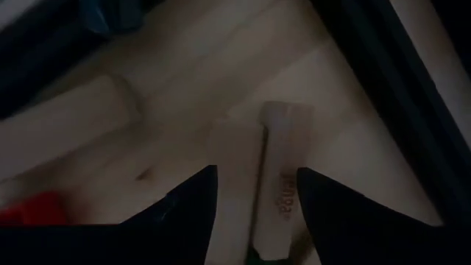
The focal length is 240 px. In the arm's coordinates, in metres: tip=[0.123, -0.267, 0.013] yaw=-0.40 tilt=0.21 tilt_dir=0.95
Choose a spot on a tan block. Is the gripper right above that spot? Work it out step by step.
Tan block: pixel (283, 180)
Where the gripper would land: (259, 170)
Offset right in the picture ≈ 0.010 m
Offset up in the picture ≈ -0.004 m
Picture right, in the arm's axes = (cos(yaw), sin(yaw)) = (cos(-0.40), sin(-0.40)) = (0.921, -0.389)
Picture up, in the arm's axes = (-sin(yaw), cos(yaw)) = (0.389, 0.921)
Move = offset right × picture right + offset up × picture up = 0.010 × (0.921, -0.389) + (-0.004) × (0.389, 0.921) = (0.008, -0.008) m
Goal = tip + move = (0.123, -0.267) + (0.008, -0.008) = (0.131, -0.275) m
Length of the move = √(0.008² + (-0.008)²) = 0.011 m
Lined up (within 0.02 m)? 0.011 < 0.02, so yes
